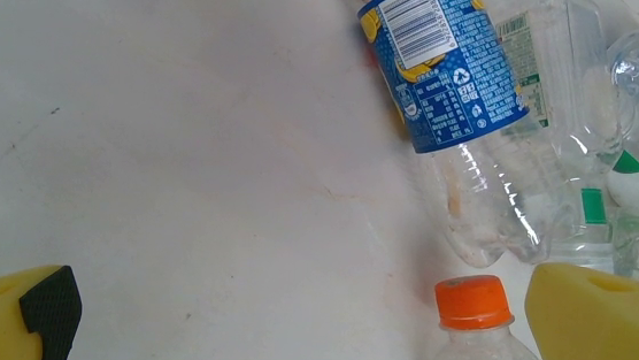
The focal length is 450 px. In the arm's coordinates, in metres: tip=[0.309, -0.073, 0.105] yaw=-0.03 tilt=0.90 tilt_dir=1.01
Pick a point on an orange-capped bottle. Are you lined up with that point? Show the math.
Orange-capped bottle: pixel (474, 304)
Spot straight below the gripper: (170, 275)
Offset right in the image ~ 0.120 m
Offset up in the image ~ -0.013 m
Image right, in the arm's axes = (cos(yaw), sin(yaw)) = (cos(-0.03), sin(-0.03)) = (1.000, -0.030)
Image up, in the arm's axes = (-sin(yaw), cos(yaw)) = (0.030, 1.000)
Move = offset right * image right + offset up * image up = 0.120 * (1.000, -0.030) + (-0.013) * (0.030, 1.000) = (0.120, -0.017) m
New position = tip + move = (0.309, -0.073) + (0.120, -0.017) = (0.429, -0.090) m
Length of the move = sqrt(0.120**2 + (-0.017)**2) = 0.121 m
Lined up (within 0.02 m)? 0.121 >= 0.02, so no
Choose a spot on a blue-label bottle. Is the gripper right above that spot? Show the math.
Blue-label bottle: pixel (437, 56)
Spot straight below the gripper: (170, 275)
Offset right in the image ~ 0.095 m
Offset up in the image ~ 0.090 m
Image right, in the arm's axes = (cos(yaw), sin(yaw)) = (cos(-0.03), sin(-0.03)) = (1.000, -0.030)
Image up, in the arm's axes = (-sin(yaw), cos(yaw)) = (0.030, 1.000)
Move = offset right * image right + offset up * image up = 0.095 * (1.000, -0.030) + 0.090 * (0.030, 1.000) = (0.098, 0.087) m
New position = tip + move = (0.309, -0.073) + (0.098, 0.087) = (0.407, 0.014) m
Length of the move = sqrt(0.098**2 + 0.087**2) = 0.131 m
Lined up (within 0.02 m)? 0.131 >= 0.02, so no
